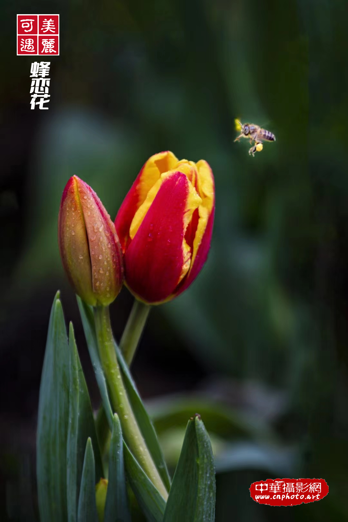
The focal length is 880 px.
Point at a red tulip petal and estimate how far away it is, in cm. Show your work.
Pixel: (159, 243)
Opposite edges: (144, 299), (178, 172)
Apparent size = sqrt((178 - 144)^2 + (299 - 172)^2) = 131 px
Real size ≈ 4.9 cm
Distance from the camera = focal length * real size / apparent size = 880 * 4.9 / 131 = 32.9 cm
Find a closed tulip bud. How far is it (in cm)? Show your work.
Pixel: (166, 226)
Opposite edges: (150, 303), (179, 160)
Apparent size = sqrt((179 - 150)^2 + (303 - 160)^2) = 146 px
Real size ≈ 5.5 cm
Distance from the camera = focal length * real size / apparent size = 880 * 5.5 / 146 = 33.2 cm
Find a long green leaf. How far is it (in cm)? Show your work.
Pixel: (130, 392)
Opposite edges: (77, 298), (169, 486)
Apparent size = sqrt((169 - 77)^2 + (486 - 298)^2) = 209 px
Real size ≈ 8.2 cm
Distance from the camera = focal length * real size / apparent size = 880 * 8.2 / 209 = 34.5 cm
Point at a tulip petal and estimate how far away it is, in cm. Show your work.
Pixel: (201, 224)
Opposite edges: (182, 291), (208, 165)
Apparent size = sqrt((208 - 182)^2 + (291 - 165)^2) = 129 px
Real size ≈ 4.9 cm
Distance from the camera = focal length * real size / apparent size = 880 * 4.9 / 129 = 33.4 cm
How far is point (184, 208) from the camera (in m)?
0.32
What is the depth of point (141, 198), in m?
0.34
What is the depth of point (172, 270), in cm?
33.3
